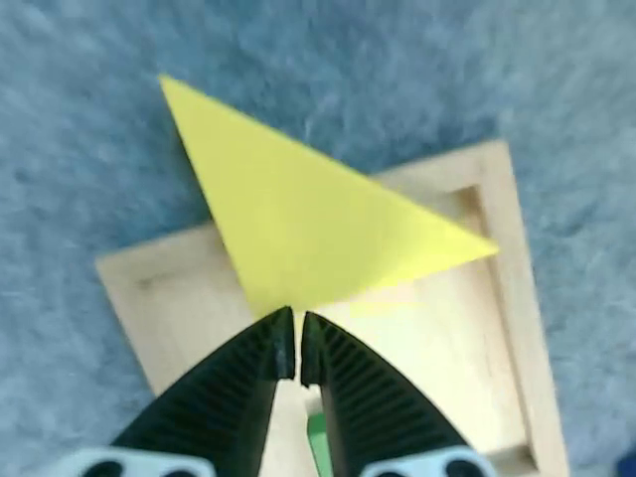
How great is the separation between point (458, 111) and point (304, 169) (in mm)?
46

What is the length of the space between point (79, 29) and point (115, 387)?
11.1 cm

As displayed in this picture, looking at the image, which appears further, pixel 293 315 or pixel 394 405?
pixel 293 315

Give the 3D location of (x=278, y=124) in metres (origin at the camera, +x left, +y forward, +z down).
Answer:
(0.014, 0.127, -0.032)

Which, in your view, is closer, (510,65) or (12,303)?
(510,65)

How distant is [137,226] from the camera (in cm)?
13.6

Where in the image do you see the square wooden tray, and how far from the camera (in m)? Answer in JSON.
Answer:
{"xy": [522, 299], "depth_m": 0.133}

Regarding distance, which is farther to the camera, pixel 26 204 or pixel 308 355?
pixel 26 204

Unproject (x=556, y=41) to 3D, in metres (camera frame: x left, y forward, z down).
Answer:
(-0.061, 0.120, -0.053)

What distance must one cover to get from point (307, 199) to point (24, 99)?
0.09 m

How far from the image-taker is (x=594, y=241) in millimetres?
134

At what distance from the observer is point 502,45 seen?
0.12 meters

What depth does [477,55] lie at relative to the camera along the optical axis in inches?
4.78

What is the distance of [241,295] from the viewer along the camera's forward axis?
14.1 centimetres

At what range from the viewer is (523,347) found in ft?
0.45

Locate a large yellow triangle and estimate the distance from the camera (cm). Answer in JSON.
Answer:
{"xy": [299, 224], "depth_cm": 12.7}

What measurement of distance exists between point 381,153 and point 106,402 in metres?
0.12

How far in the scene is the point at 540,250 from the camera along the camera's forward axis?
0.14m

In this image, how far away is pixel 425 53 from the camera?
122mm
